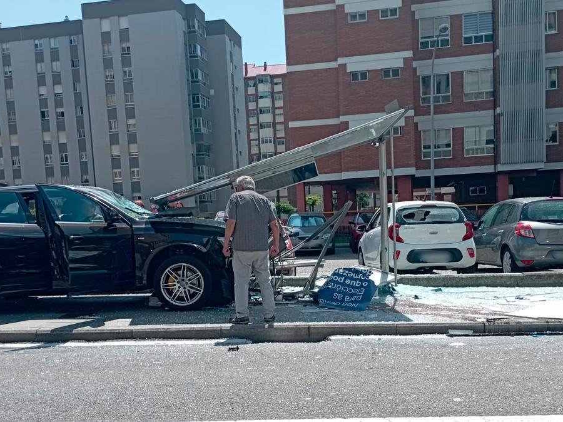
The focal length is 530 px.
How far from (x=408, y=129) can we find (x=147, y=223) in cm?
2682

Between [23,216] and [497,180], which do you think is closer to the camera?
[23,216]

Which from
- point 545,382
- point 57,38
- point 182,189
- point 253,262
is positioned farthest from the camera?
point 57,38

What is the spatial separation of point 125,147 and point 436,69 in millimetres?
30179

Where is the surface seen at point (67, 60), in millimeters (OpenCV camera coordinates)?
(-20523, -14447, 51137)

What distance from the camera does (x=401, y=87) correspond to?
3178 centimetres

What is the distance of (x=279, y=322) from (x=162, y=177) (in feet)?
149

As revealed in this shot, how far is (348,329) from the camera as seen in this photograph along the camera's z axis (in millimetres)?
6223

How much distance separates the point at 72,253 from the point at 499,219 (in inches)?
316

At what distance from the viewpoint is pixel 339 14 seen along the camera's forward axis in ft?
106

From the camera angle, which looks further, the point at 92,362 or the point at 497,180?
the point at 497,180

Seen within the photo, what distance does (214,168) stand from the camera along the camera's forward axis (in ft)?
186

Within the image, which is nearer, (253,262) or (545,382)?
(545,382)

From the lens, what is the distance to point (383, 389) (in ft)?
14.4

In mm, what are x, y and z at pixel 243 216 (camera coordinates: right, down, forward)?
(-458, 67, 6340)

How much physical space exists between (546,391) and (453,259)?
17.8 feet

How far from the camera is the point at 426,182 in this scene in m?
35.3

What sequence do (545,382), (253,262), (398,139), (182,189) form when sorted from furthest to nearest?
1. (398,139)
2. (182,189)
3. (253,262)
4. (545,382)

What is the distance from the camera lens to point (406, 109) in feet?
24.6

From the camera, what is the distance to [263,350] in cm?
573

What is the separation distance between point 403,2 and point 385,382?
102ft

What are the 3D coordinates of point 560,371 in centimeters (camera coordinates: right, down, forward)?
(249, 143, 469)

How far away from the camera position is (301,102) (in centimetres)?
3392
